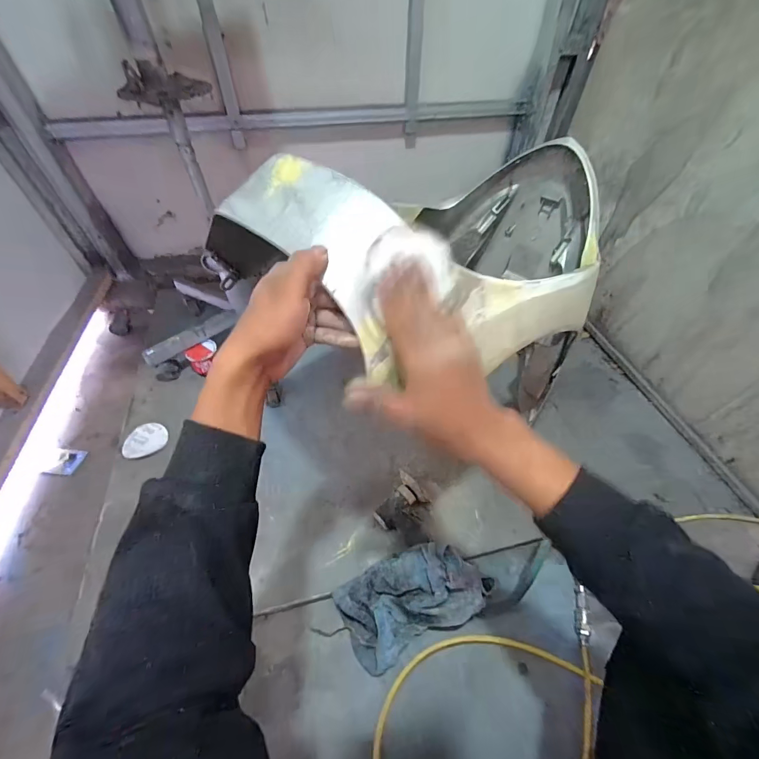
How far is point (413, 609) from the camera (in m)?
0.526
